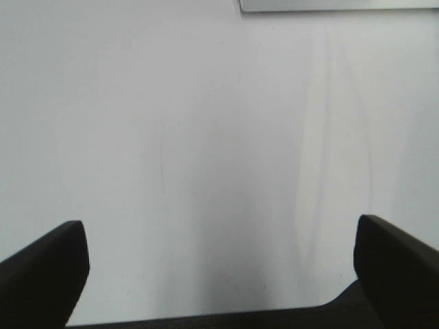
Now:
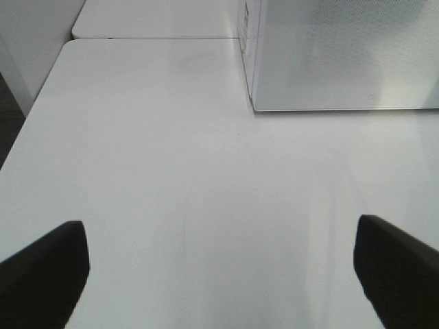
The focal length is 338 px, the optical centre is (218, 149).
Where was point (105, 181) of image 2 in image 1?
[63, 106]
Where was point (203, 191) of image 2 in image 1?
[181, 117]
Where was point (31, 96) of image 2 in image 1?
out of view
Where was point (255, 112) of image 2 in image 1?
[242, 13]
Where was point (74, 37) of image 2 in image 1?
out of view
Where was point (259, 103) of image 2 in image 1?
[248, 1]
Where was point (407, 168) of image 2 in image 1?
[415, 84]
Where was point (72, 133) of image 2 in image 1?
[15, 42]
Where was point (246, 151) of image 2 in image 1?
[231, 65]
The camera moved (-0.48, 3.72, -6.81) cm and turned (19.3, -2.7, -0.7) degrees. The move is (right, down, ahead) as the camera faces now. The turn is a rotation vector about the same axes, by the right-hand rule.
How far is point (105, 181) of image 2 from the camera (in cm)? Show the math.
Same point in image 1: (63, 106)
Lens distortion: small
Corrected for the turn = (63, 106) rotated by (-19.3, 2.7, 0.7) degrees = (80, 219)
Shift in y = 219 - 181 = 38 px
Pixels from centre = 219 - 149 = 70 px
Depth = (focal length * move down - pixels from centre * move ahead) / shift = (338 * 3.72 - 70 * (-6.81)) / 38 = (1257.36 - (-476.7)) / 38 = 1734.06 / 38 = 45.6 cm
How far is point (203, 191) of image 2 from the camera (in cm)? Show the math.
Same point in image 1: (181, 117)
Lens distortion: small
Corrected for the turn = (181, 117) rotated by (-19.3, 2.7, 0.7) degrees = (196, 232)
Shift in y = 232 - 191 = 41 px
Pixels from centre = 232 - 149 = 83 px
Depth = (focal length * move down - pixels from centre * move ahead) / shift = (338 * 3.72 - 83 * (-6.81)) / 41 = (1257.36 - (-565.23)) / 41 = 1822.59 / 41 = 44.5 cm
